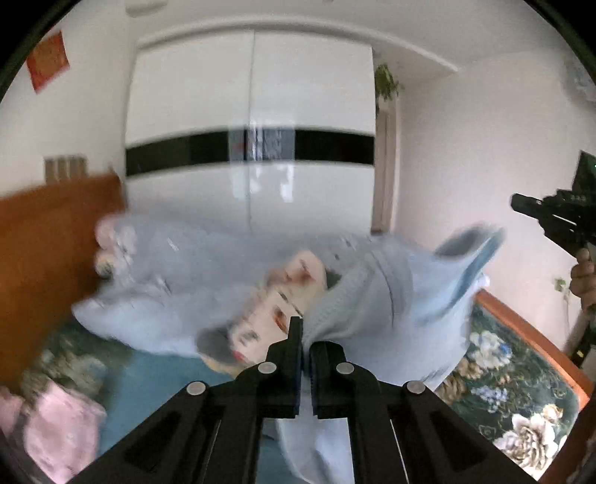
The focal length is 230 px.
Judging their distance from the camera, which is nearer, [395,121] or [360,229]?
[360,229]

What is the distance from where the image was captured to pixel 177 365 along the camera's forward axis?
560 millimetres

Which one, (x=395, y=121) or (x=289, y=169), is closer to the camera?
(x=289, y=169)

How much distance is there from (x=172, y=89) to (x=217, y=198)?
0.970 meters

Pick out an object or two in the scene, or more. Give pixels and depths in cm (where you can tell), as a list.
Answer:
- headboard (48, 261)
- bedspread (510, 391)
- pale blue garment (373, 298): 11.9 cm
- wardrobe (253, 127): 142.3 cm

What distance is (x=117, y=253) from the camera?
86.9cm

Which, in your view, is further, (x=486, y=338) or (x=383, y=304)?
(x=486, y=338)

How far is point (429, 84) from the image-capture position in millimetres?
1583

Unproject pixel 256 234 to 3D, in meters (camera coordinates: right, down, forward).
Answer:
(-0.251, -0.135, 1.247)

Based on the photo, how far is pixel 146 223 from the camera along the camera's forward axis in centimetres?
92.7

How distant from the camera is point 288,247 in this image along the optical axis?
125.6 cm

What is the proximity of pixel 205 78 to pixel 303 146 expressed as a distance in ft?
3.096

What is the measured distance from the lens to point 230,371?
0.537 meters

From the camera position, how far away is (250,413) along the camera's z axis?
5.5 cm

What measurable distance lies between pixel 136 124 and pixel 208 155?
2.294ft

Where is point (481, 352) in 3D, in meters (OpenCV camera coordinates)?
(0.605, 0.313, 0.545)

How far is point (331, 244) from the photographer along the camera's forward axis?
1378 mm

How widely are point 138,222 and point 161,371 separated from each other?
765 millimetres
